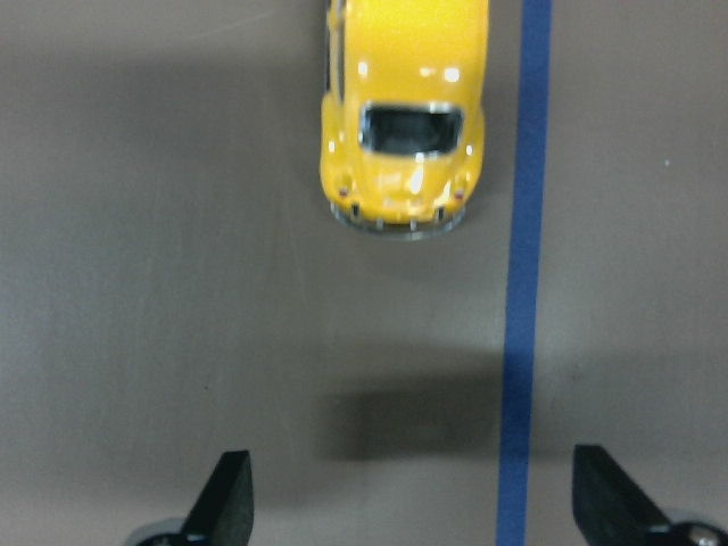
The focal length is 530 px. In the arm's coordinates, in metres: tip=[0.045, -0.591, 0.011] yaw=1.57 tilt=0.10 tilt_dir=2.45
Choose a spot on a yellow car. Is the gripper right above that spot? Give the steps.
Yellow car: at (403, 122)
Where the gripper would land: (399, 442)
Error right in the image ≈ -0.004 m
Error up in the image ≈ 0.098 m
Image right, in the arm's axes = (cos(yaw), sin(yaw)) = (cos(1.57), sin(1.57)) = (0.001, 1.000)
Image up, in the arm's axes = (-sin(yaw), cos(yaw)) = (-1.000, 0.001)
Move = error right × image right + error up × image up = -0.004 × (0.001, 1.000) + 0.098 × (-1.000, 0.001) = (-0.098, -0.004) m
Target = tip + move = (0.045, -0.591) + (-0.098, -0.004) = (-0.053, -0.595) m
Distance to move = √((-0.098)² + (-0.004)²) = 0.098 m
Lined up (within 0.02 m)? 0.098 ≥ 0.02, so no
